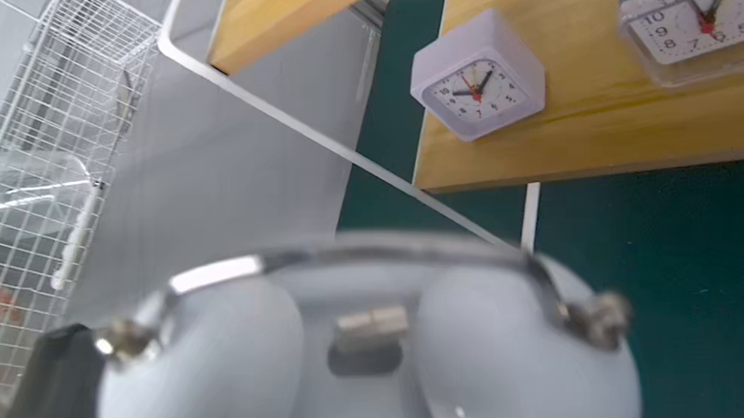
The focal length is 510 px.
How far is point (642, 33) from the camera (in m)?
0.23
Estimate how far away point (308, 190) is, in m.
0.73
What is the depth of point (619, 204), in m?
0.43
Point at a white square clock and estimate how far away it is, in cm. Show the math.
Location: (478, 78)
Endpoints: (449, 31), (503, 126)
Size in the image = sqrt((503 - 449)**2 + (126 - 31)**2) = 109 px
Actual size ~ 6.4 cm
Depth = focal length * actual size / size in the image = 510 * 6.4 / 109 = 29.9 cm
